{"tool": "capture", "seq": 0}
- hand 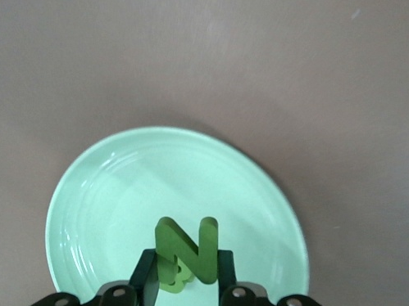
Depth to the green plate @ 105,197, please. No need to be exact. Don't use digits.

twenty-five centimetres

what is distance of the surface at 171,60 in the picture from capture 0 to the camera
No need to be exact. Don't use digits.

twenty-three centimetres

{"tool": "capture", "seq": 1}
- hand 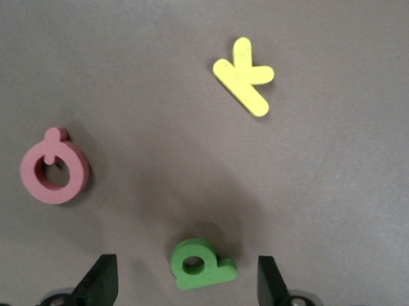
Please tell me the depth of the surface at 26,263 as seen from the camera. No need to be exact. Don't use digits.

seventeen centimetres

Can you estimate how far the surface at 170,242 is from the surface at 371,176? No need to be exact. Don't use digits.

eleven centimetres

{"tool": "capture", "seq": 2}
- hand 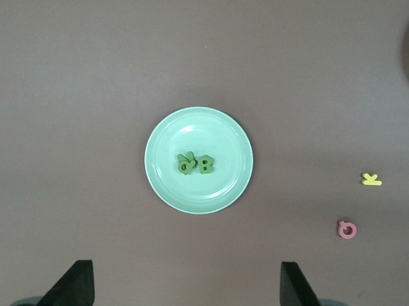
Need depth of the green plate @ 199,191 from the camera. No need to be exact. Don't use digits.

sixty-one centimetres

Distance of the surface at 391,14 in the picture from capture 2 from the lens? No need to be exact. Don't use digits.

fifty-six centimetres

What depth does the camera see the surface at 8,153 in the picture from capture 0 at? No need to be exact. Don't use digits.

twenty-eight centimetres

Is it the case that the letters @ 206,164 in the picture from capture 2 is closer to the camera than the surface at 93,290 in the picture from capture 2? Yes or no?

no

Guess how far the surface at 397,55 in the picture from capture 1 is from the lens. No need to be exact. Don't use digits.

fifteen centimetres

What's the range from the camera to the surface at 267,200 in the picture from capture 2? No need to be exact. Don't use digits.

sixty-one centimetres

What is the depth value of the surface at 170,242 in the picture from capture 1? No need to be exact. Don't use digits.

seventeen centimetres

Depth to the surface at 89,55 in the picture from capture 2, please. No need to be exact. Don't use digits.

sixty centimetres

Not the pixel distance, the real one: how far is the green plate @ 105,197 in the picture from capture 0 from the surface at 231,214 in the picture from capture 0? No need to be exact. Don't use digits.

ten centimetres

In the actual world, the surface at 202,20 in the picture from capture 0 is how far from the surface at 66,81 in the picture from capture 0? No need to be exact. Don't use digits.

twelve centimetres

